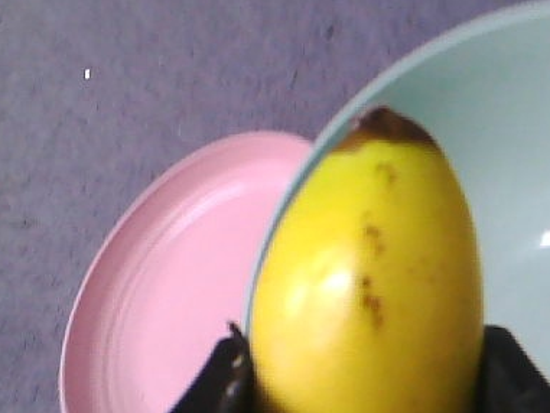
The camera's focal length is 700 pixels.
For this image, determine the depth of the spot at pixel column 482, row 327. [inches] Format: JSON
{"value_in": 4.2}
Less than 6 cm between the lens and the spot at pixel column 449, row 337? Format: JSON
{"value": false}
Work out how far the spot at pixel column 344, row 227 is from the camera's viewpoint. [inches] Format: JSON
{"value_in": 4.1}
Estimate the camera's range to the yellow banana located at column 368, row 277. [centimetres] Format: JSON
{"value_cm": 9.8}
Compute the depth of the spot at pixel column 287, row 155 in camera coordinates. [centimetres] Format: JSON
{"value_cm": 41.4}
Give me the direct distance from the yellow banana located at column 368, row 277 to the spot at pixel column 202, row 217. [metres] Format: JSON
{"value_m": 0.367}
